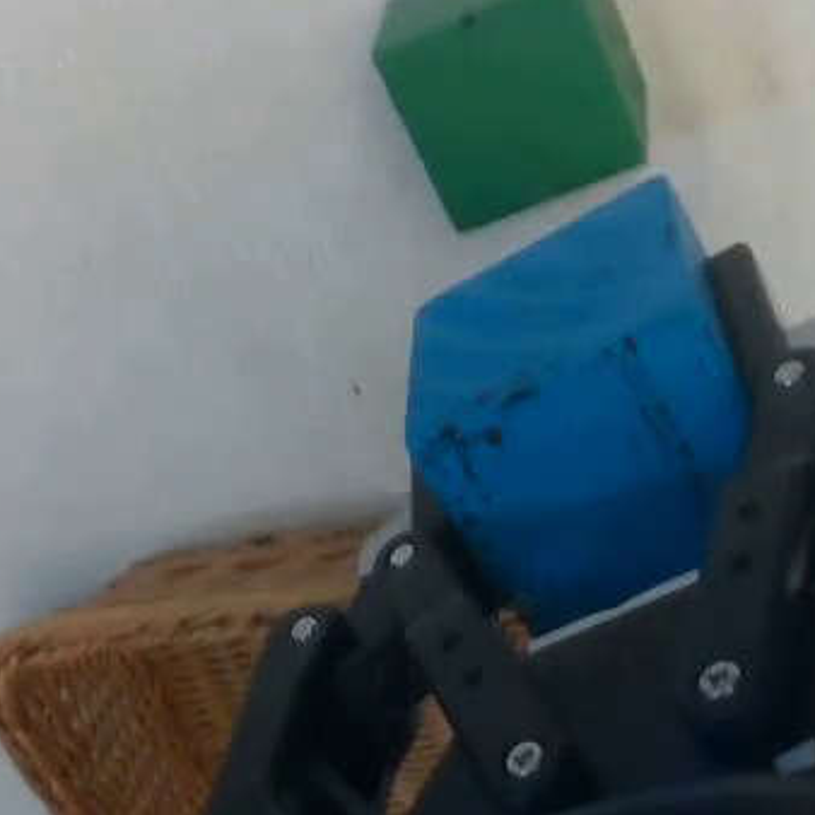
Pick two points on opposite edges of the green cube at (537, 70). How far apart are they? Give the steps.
True size: about 6.1 cm
Endpoints: (402, 123), (627, 36)
Apparent size = sqrt((627 - 402)^2 + (123 - 36)^2) = 241 px
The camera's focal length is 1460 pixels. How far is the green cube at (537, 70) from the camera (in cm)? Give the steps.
Depth = focal length * true size / apparent size = 1460 * 6.1 / 241 = 37.0 cm
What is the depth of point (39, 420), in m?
0.47
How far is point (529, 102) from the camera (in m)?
0.34
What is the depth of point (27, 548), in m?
0.51
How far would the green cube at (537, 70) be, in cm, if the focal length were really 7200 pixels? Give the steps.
Depth = focal length * true size / apparent size = 7200 * 6.1 / 241 = 182.2 cm
